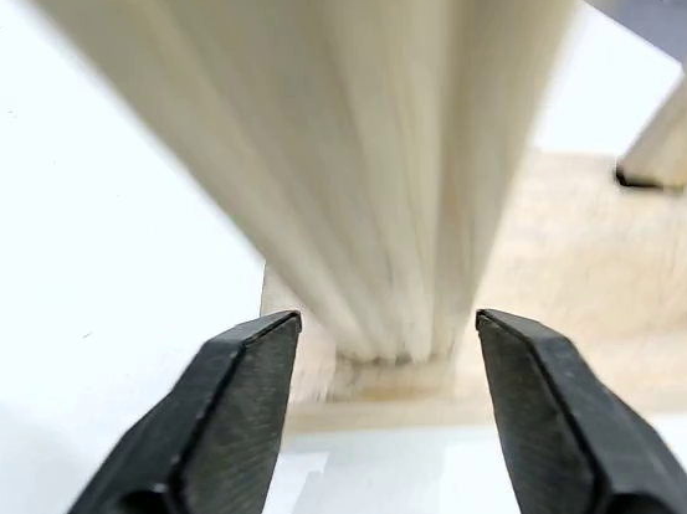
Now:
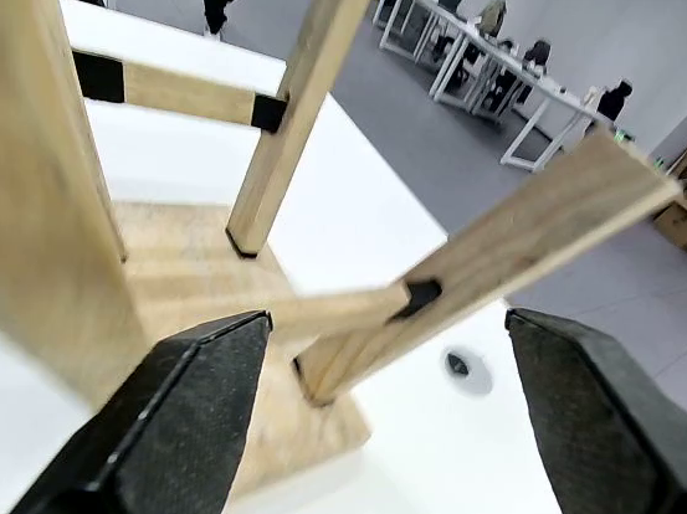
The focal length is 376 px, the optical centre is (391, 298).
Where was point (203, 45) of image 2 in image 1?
out of view
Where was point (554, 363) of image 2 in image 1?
on the gripper
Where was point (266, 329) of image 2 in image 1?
on the gripper
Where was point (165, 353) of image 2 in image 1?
on the gripper
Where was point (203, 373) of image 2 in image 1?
on the gripper
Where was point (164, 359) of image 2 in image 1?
on the gripper
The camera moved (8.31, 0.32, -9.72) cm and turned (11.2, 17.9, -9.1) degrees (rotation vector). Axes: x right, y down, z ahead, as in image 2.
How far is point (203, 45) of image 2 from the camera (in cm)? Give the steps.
In image 1: out of view, so can't triangulate
Estimated depth ≈ 59.7 cm
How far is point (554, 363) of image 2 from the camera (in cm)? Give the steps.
In image 1: it moves with the camera, so can't triangulate
Estimated depth ≈ 7.5 cm
